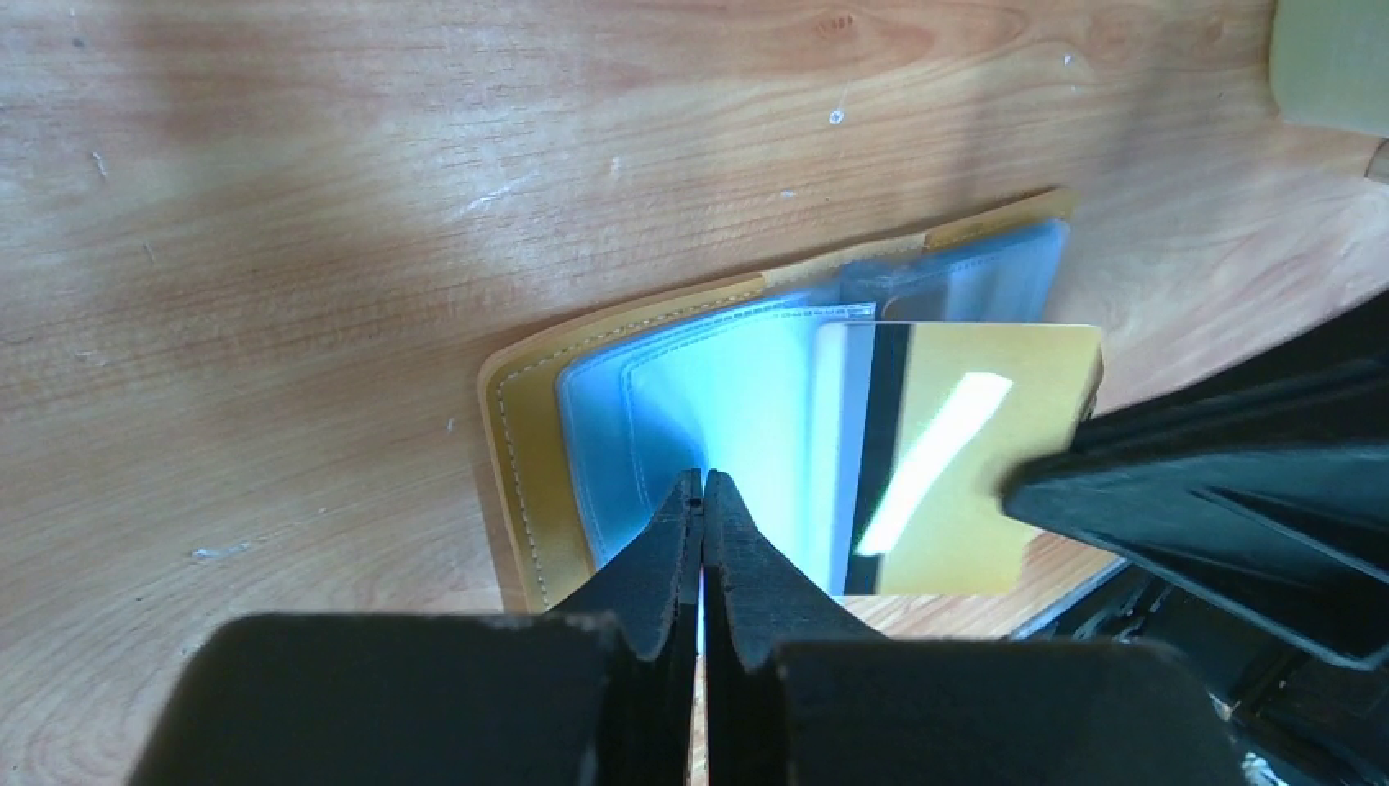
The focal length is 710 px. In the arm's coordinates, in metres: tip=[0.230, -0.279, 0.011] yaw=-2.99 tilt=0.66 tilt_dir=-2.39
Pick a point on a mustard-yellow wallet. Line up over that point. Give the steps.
Mustard-yellow wallet: pixel (726, 375)
Where the gripper would land: (683, 466)
Error right in the picture ≈ 0.008 m
Error up in the picture ≈ 0.023 m
Picture right, in the arm's axes = (cos(yaw), sin(yaw)) = (cos(-2.99), sin(-2.99)) = (-0.989, -0.151)
Picture up, in the arm's axes = (-sin(yaw), cos(yaw)) = (0.151, -0.989)
Move = error right · picture right + error up · picture up = 0.008 · (-0.989, -0.151) + 0.023 · (0.151, -0.989) = (-0.004, -0.024) m
New position = tip + move = (0.230, -0.279) + (-0.004, -0.024) = (0.226, -0.303) m
Length of the move = √((-0.004)² + (-0.024)²) = 0.024 m
Lined up before moving (within 0.02 m)? 0.024 ≥ 0.02, so no
